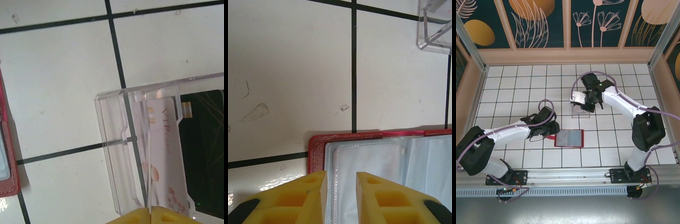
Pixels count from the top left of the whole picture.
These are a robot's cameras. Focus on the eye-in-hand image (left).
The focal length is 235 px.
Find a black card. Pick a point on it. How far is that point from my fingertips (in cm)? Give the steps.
Where the fingertips would meet: at (150, 219), depth ≈ 9.3 cm
Black card: at (211, 148), depth ≈ 15.6 cm
Forward = object depth − fingertip depth = 15.6 − 9.3 = 6.3 cm
Right of the fingertips ≈ 4.2 cm
Down from the fingertips ≈ -2.4 cm
Straight-line distance = √(forward² + right² + down²) = √(6.3² + 4.2² + (-2.4)²) = 7.9 cm
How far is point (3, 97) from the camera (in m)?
0.178
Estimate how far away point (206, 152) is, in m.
0.159
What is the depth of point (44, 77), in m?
0.182
